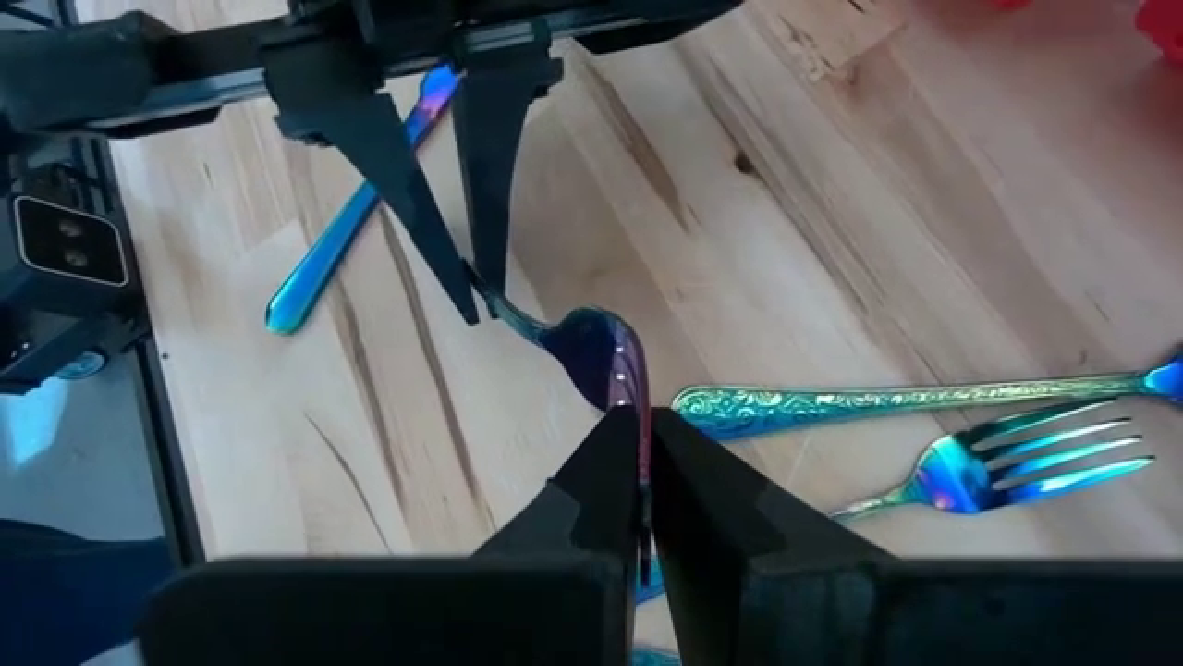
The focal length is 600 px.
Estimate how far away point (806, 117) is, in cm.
21.8
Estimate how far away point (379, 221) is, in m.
0.27
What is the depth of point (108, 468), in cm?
29.1
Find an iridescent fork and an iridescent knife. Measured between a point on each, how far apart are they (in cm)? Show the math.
Iridescent fork: pixel (980, 474), depth: about 17.3 cm
Iridescent knife: pixel (298, 295), depth: about 26.9 cm
Gap in the image plane: about 25.1 cm
Depth gap = 26.9 - 17.3 = 9.6 cm
Straight-line distance = sqrt(gap in the image plane^2 + depth gap^2) = sqrt(25.1^2 + 9.6^2) = 26.9 cm
